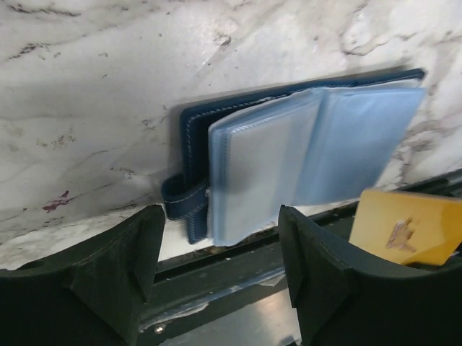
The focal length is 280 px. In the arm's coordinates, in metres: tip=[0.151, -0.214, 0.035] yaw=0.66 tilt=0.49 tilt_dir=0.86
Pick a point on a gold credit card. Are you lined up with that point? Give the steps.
Gold credit card: at (403, 227)
Going straight down, the gripper lands at: (214, 202)
Gap right in the image ≈ 0.093 m
Gap up in the image ≈ -0.016 m
Image right, in the arm's axes = (cos(yaw), sin(yaw)) = (cos(0.66), sin(0.66)) = (0.790, 0.613)
Image up, in the arm's axes = (-sin(yaw), cos(yaw)) = (-0.613, 0.790)
Move = gap right × image right + gap up × image up = 0.093 × (0.790, 0.613) + (-0.016) × (-0.613, 0.790) = (0.083, 0.044) m
Target = tip + move = (0.151, -0.214) + (0.083, 0.044) = (0.234, -0.170) m
Length of the move = √(0.083² + 0.044²) = 0.094 m
Lined up (within 0.02 m)? 0.094 ≥ 0.02, so no
